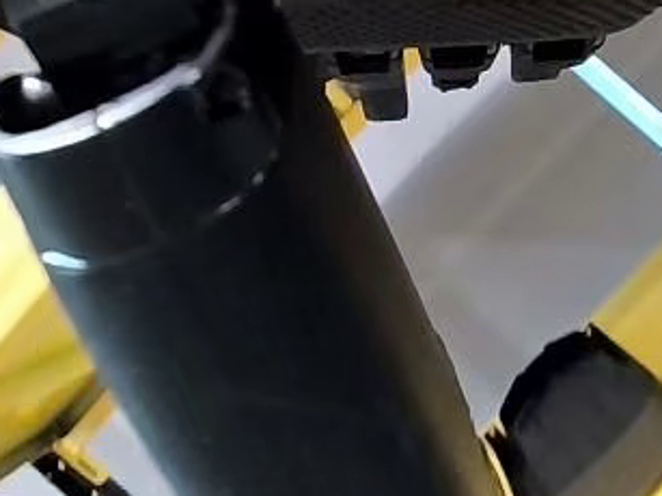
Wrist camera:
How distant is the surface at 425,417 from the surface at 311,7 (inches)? About 1.8 inches, straight-line.
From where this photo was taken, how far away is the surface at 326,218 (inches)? About 2.5 inches.
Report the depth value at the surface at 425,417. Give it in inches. It's 2.9 inches away.
